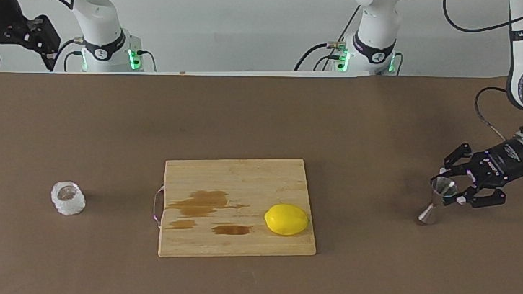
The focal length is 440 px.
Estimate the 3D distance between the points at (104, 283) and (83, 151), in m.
0.348
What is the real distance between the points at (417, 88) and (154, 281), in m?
0.864
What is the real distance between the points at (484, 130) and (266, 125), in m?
0.560
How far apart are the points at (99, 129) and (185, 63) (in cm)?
98.3
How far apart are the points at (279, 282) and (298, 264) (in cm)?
5.6
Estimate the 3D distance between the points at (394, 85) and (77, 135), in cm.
85.7
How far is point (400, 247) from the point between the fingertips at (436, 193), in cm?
14.0
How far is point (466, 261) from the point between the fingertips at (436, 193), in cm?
16.7
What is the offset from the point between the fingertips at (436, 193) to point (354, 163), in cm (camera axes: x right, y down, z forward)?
-11.5, -5.9, 17.9
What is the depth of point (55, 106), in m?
1.174
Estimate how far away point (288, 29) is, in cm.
190.0
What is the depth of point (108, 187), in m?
1.026
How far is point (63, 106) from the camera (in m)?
1.174
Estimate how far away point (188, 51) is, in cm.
197.8
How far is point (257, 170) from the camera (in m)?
1.043
